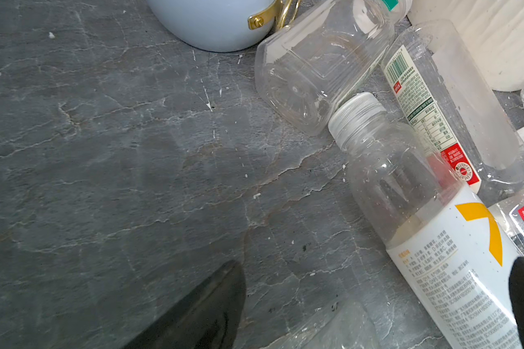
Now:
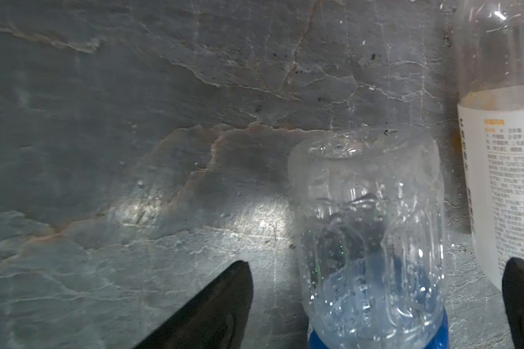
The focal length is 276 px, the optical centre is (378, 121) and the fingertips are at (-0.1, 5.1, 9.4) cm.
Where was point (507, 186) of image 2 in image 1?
[442, 300]
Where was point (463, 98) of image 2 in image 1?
[383, 242]
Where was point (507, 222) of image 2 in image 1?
[463, 333]
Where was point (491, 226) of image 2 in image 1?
[457, 344]
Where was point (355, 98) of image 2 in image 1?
[301, 290]
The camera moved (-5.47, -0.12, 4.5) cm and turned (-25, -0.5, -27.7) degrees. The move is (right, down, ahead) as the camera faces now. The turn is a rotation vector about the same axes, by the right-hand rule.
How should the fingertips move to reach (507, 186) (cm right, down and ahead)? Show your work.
Match in image 1: (442, 300)
Lens distortion: small
Corrected for the turn = (442, 300) rotated by (25, 0.5, 27.7) degrees = (384, 171)
Parallax in x = 384 - 507 = -123 px
Pixels from centre = 384 - 378 = 6 px
Depth = (focal length * move right - pixels from centre * move ahead) / parallax = (276 * (-5.47) - 6 * 4.5) / (-123) = (-1509.72 - 27) / (-123) = -1536.72 / (-123) = 12.5 cm
Right of the camera: about 5.8 cm
Down from the camera: about 2.7 cm
Offset = (right, down, depth) - fingertips = (5.8, 2.7, 12.5) - (-0.1, 5.1, 9.4) = (5.9, -2.4, 3.1) cm
Between the fingers? no
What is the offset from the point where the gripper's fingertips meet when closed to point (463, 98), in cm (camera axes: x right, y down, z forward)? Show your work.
Match in image 1: (383, 242)
Lens distortion: small
Corrected for the turn = (383, 242) rotated by (25, 0.5, 27.7) degrees = (360, 109)
Parallax in x = 360 - 463 = -103 px
Pixels from centre = 360 - 378 = -18 px
Depth = (focal length * move right - pixels from centre * move ahead) / parallax = (276 * (-5.47) - (-18) * 4.5) / (-103) = (-1509.72 - (-81)) / (-103) = -1428.72 / (-103) = 13.9 cm
Right of the camera = (x - centre x) * depth / focal length = (463 - 378) * 13.9 / 276 = 4.3 cm
Down from the camera = (y - centre y) * depth / focal length = (98 - 121) * 13.9 / 276 = -1.2 cm
Offset = (right, down, depth) - fingertips = (4.3, -1.2, 13.9) - (-0.1, 5.1, 9.4) = (4.4, -6.3, 4.5) cm
Between the fingers? no
